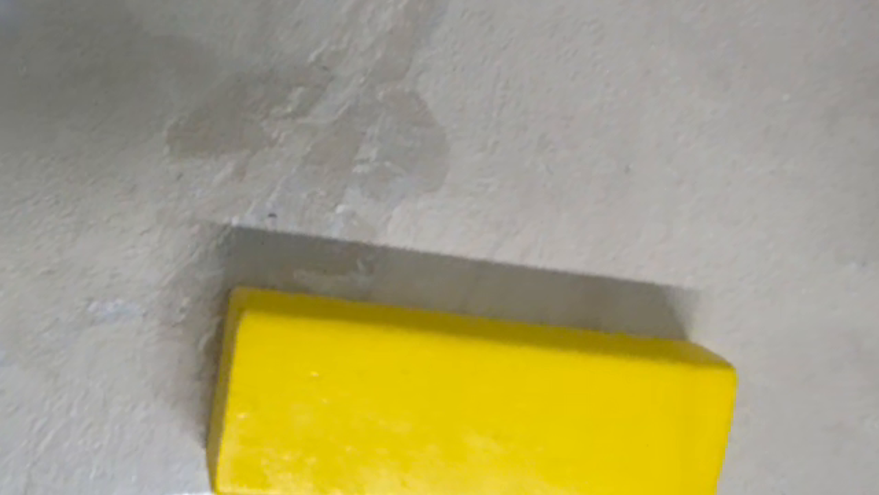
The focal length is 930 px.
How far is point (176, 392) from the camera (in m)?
0.163
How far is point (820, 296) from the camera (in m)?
0.185
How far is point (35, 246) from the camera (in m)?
0.156
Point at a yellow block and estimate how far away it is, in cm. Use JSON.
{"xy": [372, 404], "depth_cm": 15.3}
